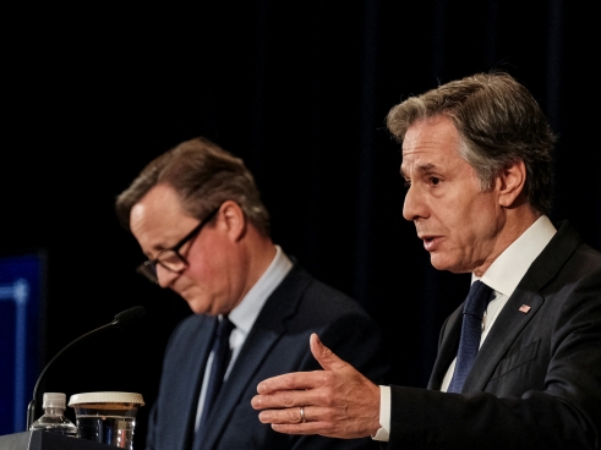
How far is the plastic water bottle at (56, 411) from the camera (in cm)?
527.3
